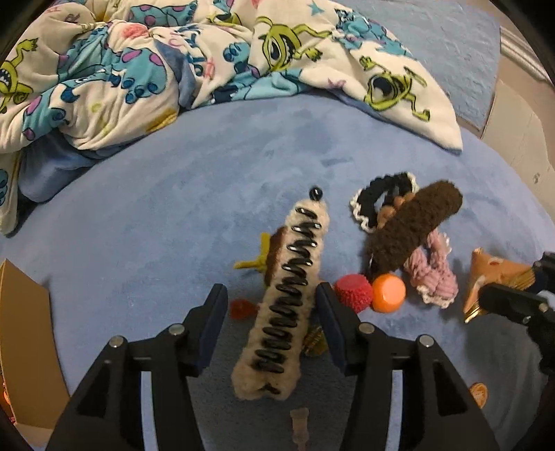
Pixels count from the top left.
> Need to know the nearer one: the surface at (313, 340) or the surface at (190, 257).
the surface at (313, 340)
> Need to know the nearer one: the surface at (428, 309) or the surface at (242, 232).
the surface at (428, 309)
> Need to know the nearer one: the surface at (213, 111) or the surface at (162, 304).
the surface at (162, 304)
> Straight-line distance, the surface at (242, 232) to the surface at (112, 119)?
34.5 centimeters
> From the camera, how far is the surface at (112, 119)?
26.3 centimeters
